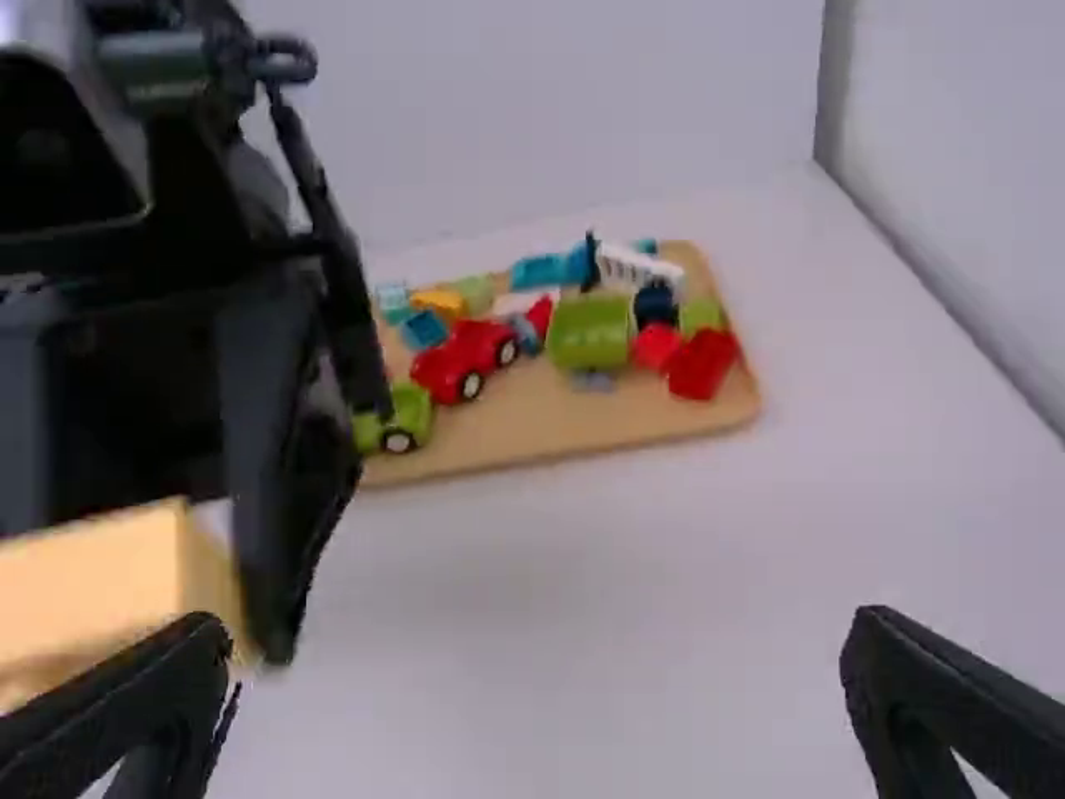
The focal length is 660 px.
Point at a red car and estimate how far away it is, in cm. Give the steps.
Position in the image: (456, 367)
Edges: (431, 391), (502, 323)
Size in the image = sqrt((502 - 431)**2 + (391 - 323)**2) = 98 px
True size ~ 8.9 cm
Distance from the camera = focal length * true size / size in the image = 660 * 8.9 / 98 = 59.9 cm
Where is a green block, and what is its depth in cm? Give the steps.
Position in the image: (701, 312)
Edges: (679, 321), (721, 310)
Size in the image = sqrt((721 - 679)**2 + (321 - 310)**2) = 43 px
True size ~ 3.6 cm
Distance from the camera = focal length * true size / size in the image = 660 * 3.6 / 43 = 55.3 cm
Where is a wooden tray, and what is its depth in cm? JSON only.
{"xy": [526, 416], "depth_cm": 52.8}
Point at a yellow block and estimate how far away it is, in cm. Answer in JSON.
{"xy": [445, 300], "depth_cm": 62.4}
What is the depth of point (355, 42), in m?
0.661
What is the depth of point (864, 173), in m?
0.683
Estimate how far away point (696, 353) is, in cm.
50.9
